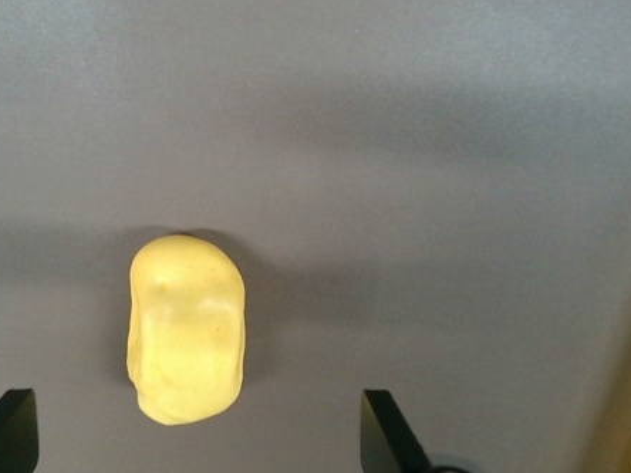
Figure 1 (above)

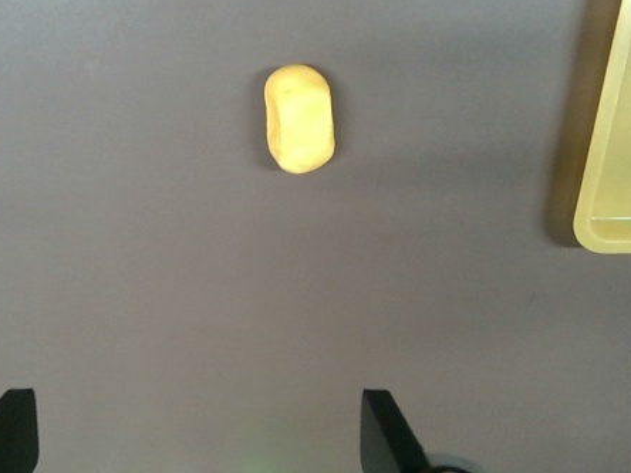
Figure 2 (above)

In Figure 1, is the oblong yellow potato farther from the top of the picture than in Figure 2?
Yes
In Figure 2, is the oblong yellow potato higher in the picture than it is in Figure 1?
Yes
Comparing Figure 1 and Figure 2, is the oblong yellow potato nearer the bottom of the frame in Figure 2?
No
